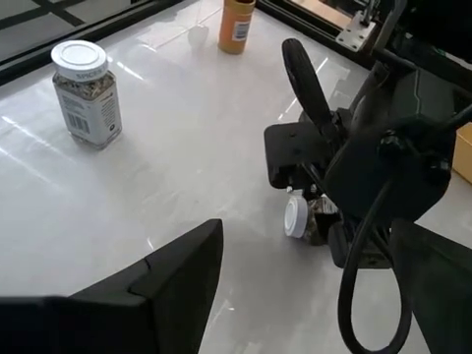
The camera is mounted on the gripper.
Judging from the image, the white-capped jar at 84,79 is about 11 cm long.
